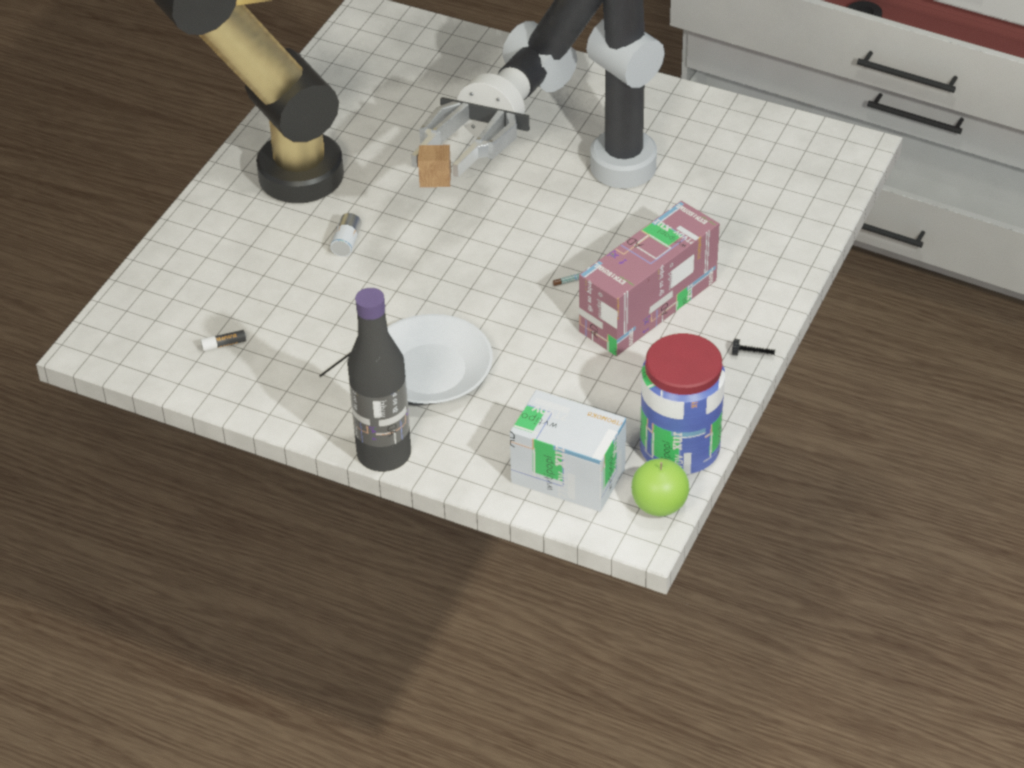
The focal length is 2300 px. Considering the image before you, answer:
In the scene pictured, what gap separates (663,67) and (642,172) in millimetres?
1734

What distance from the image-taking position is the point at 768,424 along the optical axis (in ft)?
12.446

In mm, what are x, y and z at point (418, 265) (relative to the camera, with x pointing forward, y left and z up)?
(2697, 110, 139)

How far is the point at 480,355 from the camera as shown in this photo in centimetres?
257.0

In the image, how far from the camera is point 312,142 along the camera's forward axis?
108.04 inches

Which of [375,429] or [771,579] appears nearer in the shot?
[375,429]

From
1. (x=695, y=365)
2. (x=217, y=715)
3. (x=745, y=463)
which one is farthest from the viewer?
(x=745, y=463)

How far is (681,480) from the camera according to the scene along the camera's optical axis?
2.389 metres

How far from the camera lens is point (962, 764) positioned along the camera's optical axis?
331.7 centimetres

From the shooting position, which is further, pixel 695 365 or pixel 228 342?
pixel 228 342

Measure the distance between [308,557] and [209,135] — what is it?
107.3 centimetres

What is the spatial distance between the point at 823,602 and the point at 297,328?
4.016ft

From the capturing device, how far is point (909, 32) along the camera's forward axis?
3.614 m

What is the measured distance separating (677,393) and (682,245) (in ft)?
0.878

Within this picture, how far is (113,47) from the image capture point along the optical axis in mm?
4544

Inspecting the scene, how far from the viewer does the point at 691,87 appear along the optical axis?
2918 mm

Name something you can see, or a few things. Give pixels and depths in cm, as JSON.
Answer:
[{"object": "bottle", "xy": [378, 388], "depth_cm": 237.8}, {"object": "box", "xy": [648, 277], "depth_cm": 254.6}]

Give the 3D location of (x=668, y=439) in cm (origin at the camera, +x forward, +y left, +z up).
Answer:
(241.6, -16.5, -5.8)
